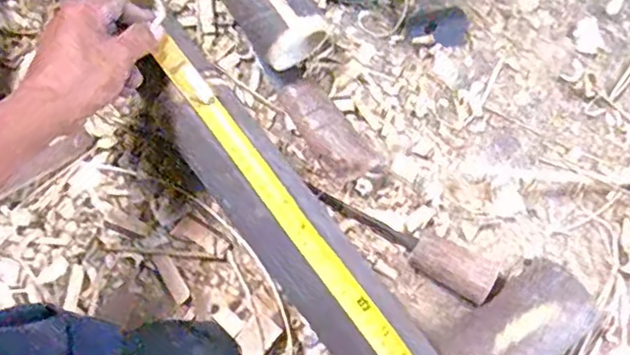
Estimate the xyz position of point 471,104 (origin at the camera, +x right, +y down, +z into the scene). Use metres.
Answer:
(0.160, -0.075, 0.606)

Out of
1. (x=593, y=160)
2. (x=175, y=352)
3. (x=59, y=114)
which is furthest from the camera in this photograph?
(x=593, y=160)

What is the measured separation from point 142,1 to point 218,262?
267 mm

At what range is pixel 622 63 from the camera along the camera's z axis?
0.620 meters

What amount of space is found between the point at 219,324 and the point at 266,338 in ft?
0.155

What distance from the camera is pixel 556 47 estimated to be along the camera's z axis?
2.041ft

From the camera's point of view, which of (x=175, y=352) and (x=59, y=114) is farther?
(x=175, y=352)

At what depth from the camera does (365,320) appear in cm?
46.9

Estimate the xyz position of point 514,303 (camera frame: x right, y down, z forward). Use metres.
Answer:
(0.179, 0.113, 0.530)

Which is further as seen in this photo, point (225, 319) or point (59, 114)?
point (225, 319)

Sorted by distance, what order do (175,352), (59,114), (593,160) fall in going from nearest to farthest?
1. (59,114)
2. (175,352)
3. (593,160)

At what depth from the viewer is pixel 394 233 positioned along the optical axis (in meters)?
0.579

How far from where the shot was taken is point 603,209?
1.953ft

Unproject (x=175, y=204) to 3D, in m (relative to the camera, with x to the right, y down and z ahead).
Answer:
(-0.133, 0.026, 0.564)

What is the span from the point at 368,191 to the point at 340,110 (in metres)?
0.085

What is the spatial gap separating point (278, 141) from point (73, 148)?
0.195 m

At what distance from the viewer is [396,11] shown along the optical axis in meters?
0.615

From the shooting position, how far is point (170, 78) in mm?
506

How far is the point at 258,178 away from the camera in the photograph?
0.497m

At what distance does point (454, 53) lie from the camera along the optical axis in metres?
0.613

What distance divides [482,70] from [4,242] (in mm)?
494

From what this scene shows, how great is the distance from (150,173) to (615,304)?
0.467 meters
